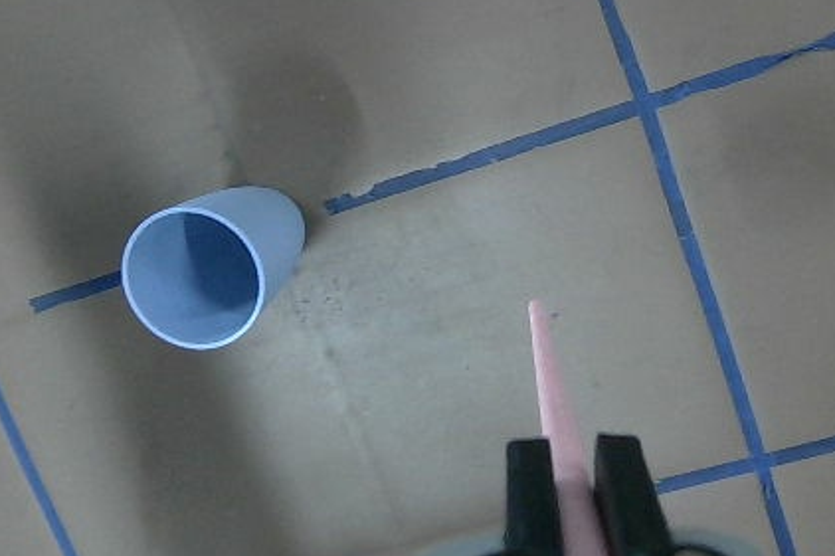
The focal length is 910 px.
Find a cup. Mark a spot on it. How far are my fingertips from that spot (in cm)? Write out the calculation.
Where the fingertips would meet: at (574, 502), depth ≈ 16.0 cm
Cup: at (208, 262), depth ≈ 56.3 cm
Ahead = object depth - fingertip depth = 56.3 - 16.0 = 40.3 cm
Right of the fingertips ≈ -19.8 cm
Down from the fingertips ≈ 0.4 cm
Distance = sqrt(ahead^2 + right^2 + down^2) = sqrt(40.3^2 + (-19.8)^2 + 0.4^2) = 44.9 cm
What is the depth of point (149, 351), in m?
0.618
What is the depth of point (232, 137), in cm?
58.0
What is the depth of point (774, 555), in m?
0.591
